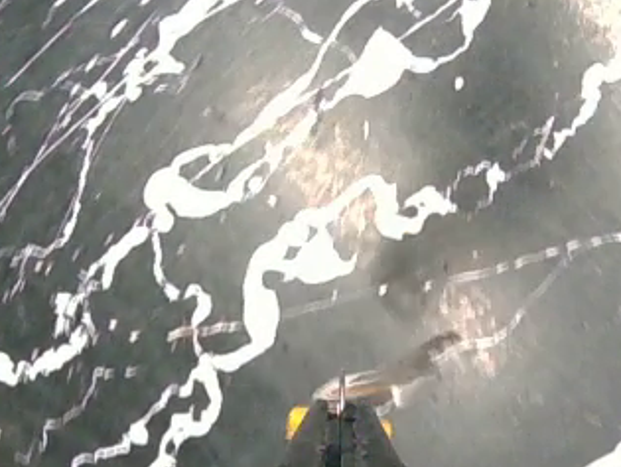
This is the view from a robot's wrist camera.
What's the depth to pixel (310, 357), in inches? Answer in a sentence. Along the camera's viewing axis, pixel (310, 357) is 10.0 in out.
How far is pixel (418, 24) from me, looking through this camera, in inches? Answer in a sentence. Pixel (418, 24) has a depth from the camera of 8.5 in.
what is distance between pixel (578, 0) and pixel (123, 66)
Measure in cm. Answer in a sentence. The Euclidean distance from pixel (578, 0) to pixel (123, 66) measures 13.1 cm.
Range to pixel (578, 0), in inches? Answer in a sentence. The camera is separated from pixel (578, 0) by 8.1 in.
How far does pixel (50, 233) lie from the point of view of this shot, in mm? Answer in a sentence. Looking through the camera, pixel (50, 233) is about 263 mm away.
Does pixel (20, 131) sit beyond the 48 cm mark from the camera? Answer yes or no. No
